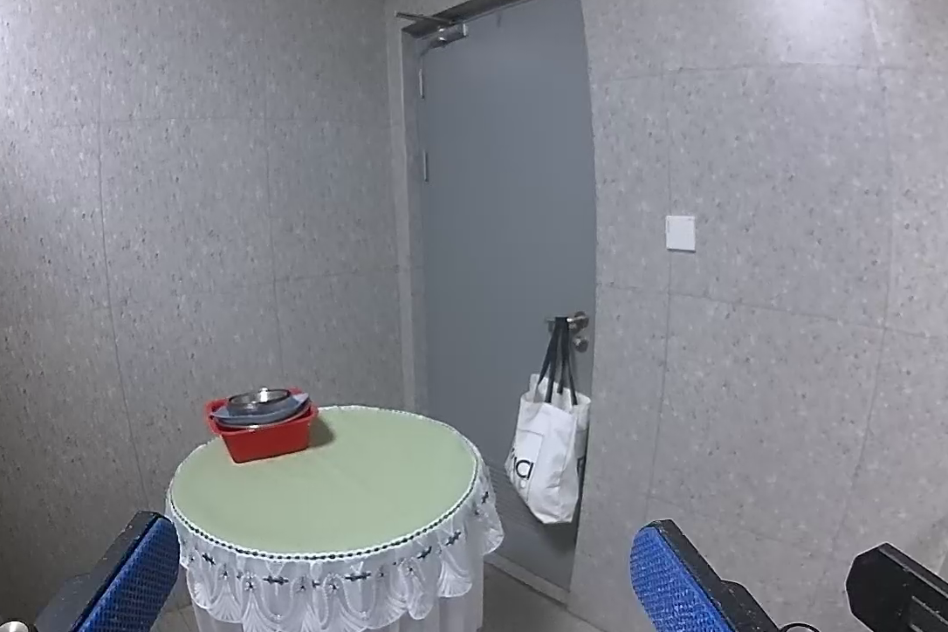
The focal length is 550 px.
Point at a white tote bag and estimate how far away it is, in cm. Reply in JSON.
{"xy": [542, 462], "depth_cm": 164.3}
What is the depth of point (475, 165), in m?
1.81
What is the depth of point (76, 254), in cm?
148.6
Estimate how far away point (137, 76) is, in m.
1.46
